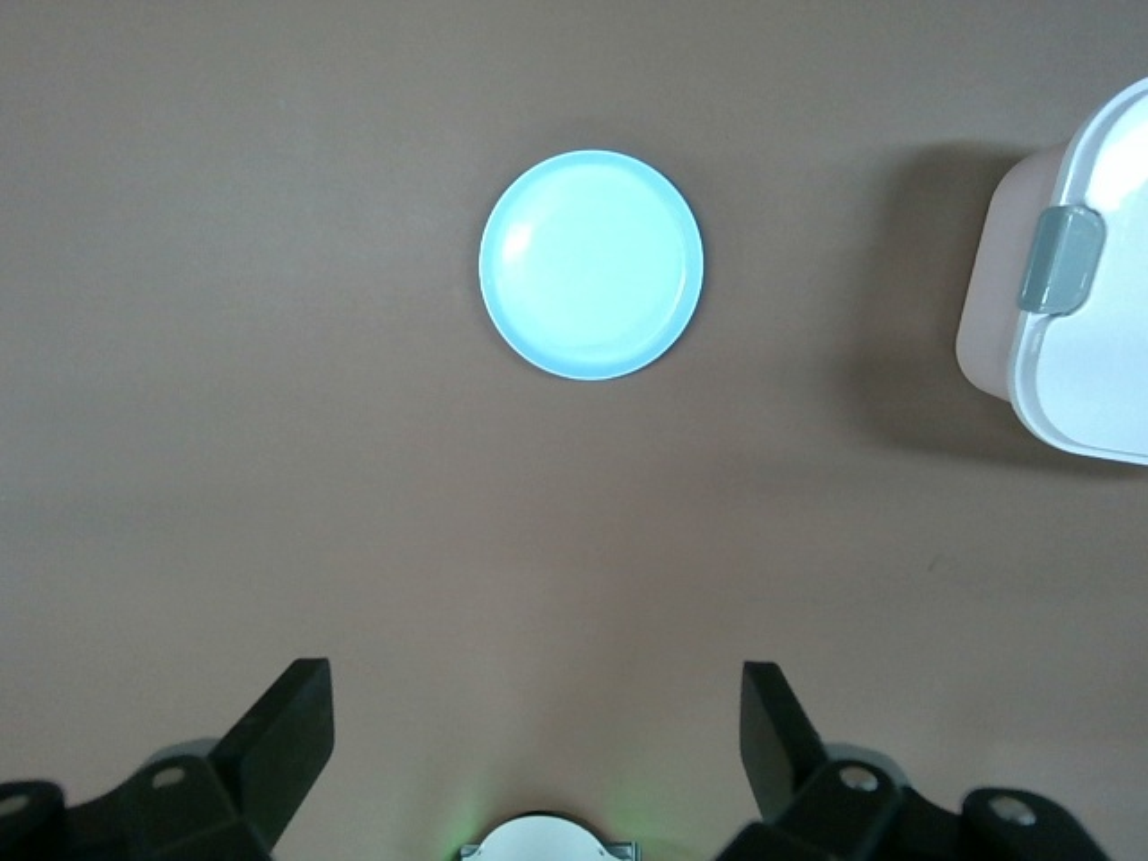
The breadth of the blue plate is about 18.7 cm.
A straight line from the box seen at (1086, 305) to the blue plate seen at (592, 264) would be 34.9 cm long.
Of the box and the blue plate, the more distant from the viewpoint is the blue plate.
